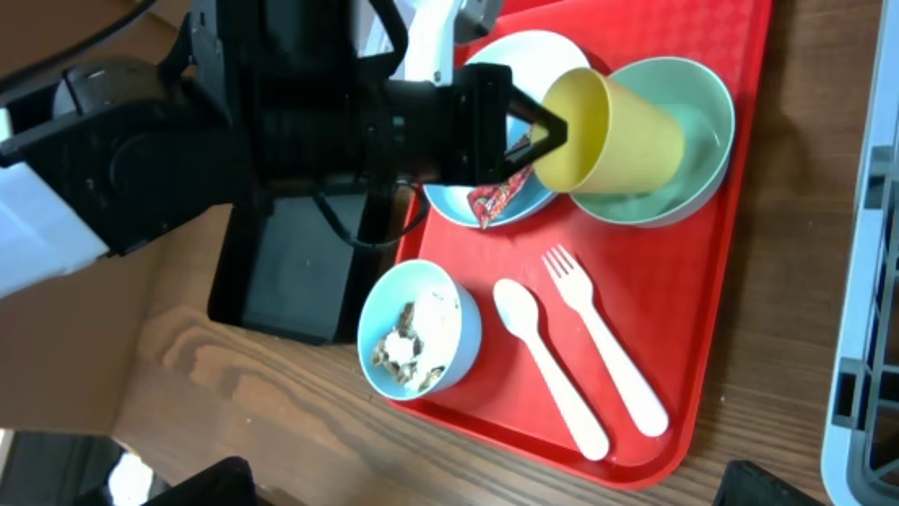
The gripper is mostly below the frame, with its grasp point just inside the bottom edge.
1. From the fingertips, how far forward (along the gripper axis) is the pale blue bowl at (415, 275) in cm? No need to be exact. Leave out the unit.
37
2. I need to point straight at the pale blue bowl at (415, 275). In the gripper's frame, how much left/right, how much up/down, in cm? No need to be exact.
left: 7 and down: 11
